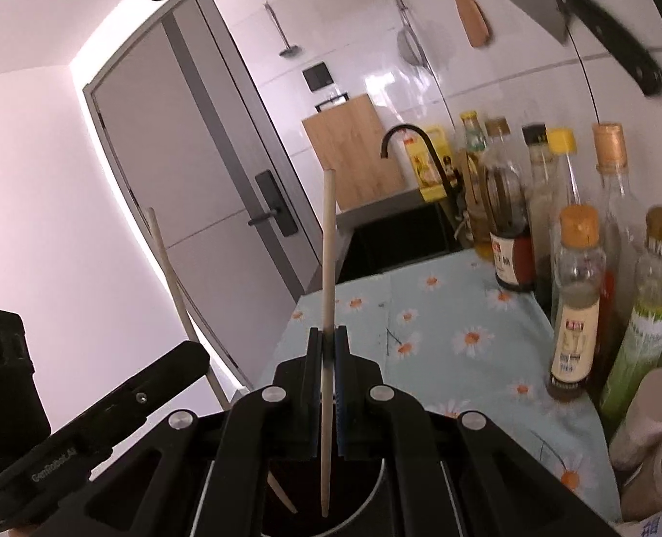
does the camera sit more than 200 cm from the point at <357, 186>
No.
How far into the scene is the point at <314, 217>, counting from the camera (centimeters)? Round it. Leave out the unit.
116
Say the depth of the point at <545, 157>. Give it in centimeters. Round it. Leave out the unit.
26
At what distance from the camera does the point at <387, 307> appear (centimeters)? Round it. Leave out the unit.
53
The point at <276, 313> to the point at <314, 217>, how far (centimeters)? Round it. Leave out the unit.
55
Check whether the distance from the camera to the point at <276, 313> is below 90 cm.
No.
